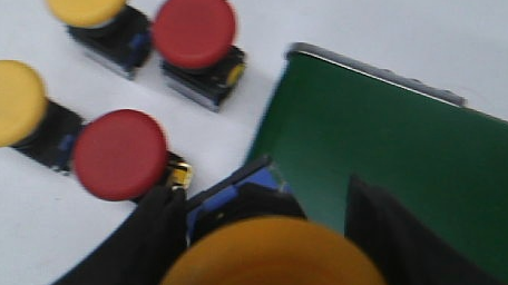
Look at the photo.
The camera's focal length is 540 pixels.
Side to side, the width of the red button at x=120, y=153 is about 0.04 metres.
Relative to the camera, the red button at x=120, y=153 sits at a depth of 0.22 metres.
The yellow button at x=1, y=102 is at a depth of 0.23 metres.
The straight-line distance between the red button at x=120, y=153 and the yellow button at x=1, y=102 is 0.05 metres.
